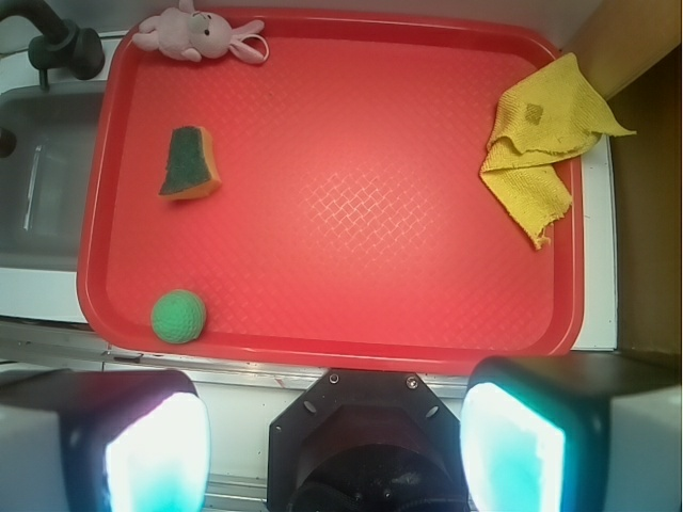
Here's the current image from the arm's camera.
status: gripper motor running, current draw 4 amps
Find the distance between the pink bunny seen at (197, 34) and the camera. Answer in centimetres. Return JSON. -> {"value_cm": 28.4}
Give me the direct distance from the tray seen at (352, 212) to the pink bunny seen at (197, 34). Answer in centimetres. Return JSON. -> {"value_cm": 19.9}
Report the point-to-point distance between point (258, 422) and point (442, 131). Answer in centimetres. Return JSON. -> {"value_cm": 28.9}
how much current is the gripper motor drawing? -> 4 amps
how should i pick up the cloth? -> pinch a raised fold and lift gently
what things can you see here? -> stuffed bunny, sponge, green ball, yellow cloth, red tray, sink and faucet
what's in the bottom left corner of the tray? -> a green ball
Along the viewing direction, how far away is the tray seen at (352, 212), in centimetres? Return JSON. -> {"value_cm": 29.6}
